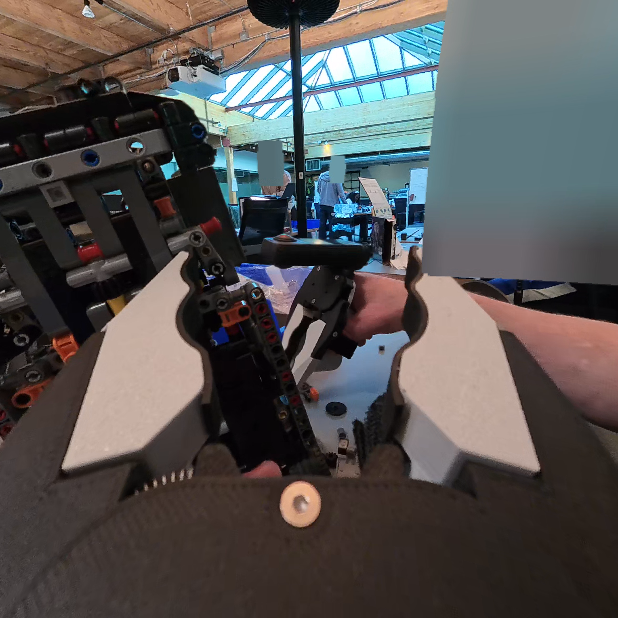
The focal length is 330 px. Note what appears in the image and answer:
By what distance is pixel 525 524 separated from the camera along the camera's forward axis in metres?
0.055

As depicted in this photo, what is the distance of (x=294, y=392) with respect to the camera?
0.172m

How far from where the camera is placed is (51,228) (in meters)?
0.111

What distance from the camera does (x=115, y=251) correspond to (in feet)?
0.393

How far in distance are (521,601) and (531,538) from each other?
0.037ft

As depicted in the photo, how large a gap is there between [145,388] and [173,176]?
0.103m

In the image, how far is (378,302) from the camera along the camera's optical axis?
1.162ft

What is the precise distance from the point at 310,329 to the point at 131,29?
5.841 m

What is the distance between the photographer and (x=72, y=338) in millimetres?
120

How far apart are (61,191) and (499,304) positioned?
0.371 m

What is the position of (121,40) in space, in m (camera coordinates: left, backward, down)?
(2.679, -4.227, -3.851)

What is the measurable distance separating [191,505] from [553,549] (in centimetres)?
5.4

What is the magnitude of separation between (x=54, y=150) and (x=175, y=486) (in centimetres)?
11.9

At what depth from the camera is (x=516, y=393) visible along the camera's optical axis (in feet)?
0.240

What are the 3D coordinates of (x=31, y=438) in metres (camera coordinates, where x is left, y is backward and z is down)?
(0.053, -0.064, 0.024)

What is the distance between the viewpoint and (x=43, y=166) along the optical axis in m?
0.105

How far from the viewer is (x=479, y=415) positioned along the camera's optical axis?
0.069 m

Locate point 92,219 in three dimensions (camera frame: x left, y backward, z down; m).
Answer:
(0.079, -0.114, -0.033)
